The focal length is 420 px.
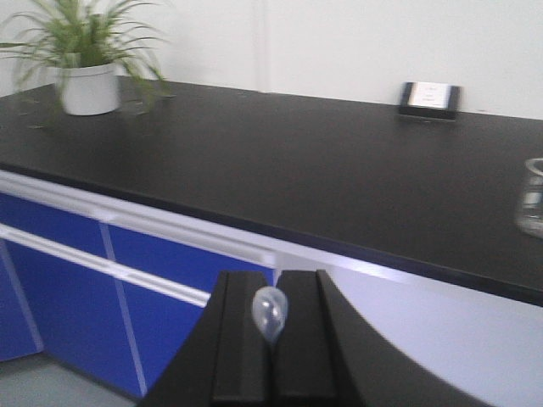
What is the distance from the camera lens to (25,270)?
1.095 meters

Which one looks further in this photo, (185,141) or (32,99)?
(32,99)

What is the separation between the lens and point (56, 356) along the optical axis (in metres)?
1.258

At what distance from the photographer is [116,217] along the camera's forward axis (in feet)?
2.698

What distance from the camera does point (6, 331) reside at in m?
1.203

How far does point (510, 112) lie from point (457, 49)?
20.7 cm

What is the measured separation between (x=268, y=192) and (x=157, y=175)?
22.6 centimetres

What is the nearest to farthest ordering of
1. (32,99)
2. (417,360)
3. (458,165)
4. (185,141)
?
(417,360) < (458,165) < (185,141) < (32,99)

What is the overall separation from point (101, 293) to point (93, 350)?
0.826 feet

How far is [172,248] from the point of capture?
789 mm

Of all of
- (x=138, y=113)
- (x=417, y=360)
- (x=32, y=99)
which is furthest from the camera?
(x=32, y=99)

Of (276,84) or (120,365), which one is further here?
(276,84)

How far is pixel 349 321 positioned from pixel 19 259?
1.204 meters

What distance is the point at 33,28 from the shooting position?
1.341 m

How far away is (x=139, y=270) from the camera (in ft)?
2.864

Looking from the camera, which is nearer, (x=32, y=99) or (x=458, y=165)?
(x=458, y=165)

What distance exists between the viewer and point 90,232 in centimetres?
89.0

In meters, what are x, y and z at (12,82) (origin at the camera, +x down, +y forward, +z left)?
(-0.344, 1.326, 0.819)

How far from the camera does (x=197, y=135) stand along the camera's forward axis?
98.4 cm

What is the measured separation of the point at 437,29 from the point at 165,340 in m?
0.991

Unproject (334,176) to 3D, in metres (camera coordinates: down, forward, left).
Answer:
(-0.027, 0.772, -0.114)

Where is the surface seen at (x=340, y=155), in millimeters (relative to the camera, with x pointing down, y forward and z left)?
(-74, 860, -139)
